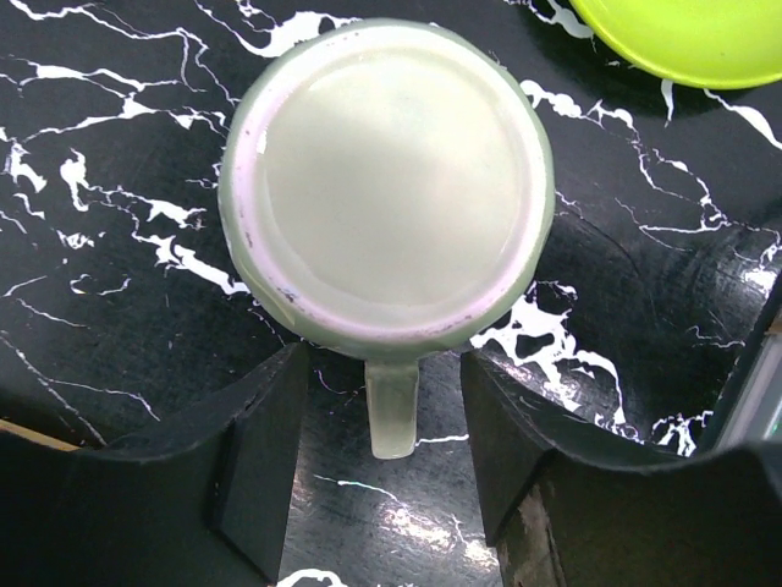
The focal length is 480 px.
Scanning the photo bottom row first and moving up, which gets encountered later, the handle or the mug? -> The mug
Sliding a ruler held flat across the picture from its bottom edge upward, which of the mug or the handle does the ruler reach first? -> The handle
